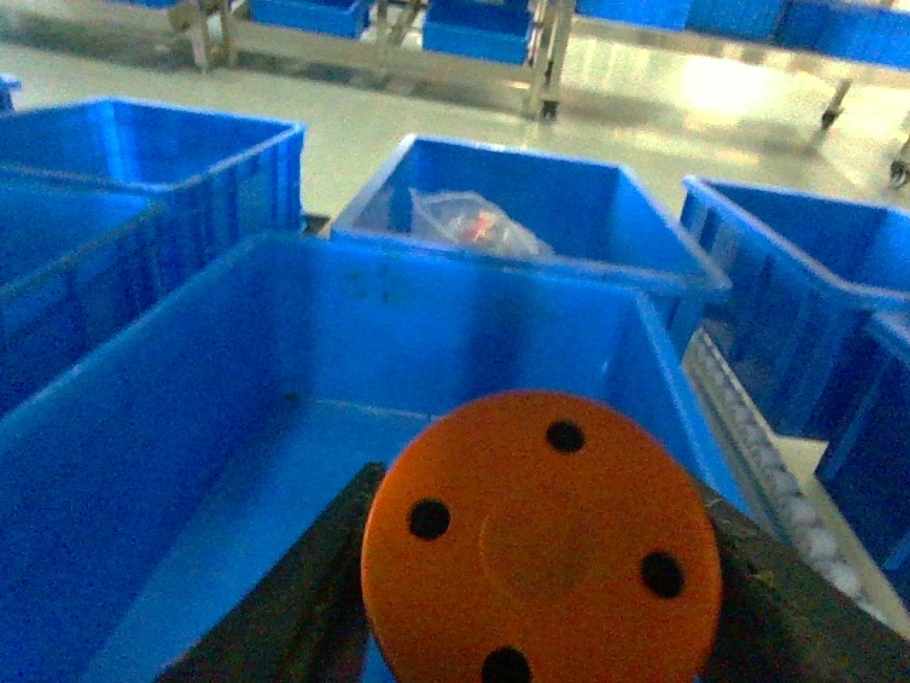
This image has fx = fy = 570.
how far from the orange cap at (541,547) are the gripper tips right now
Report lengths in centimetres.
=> approx. 3.4 cm
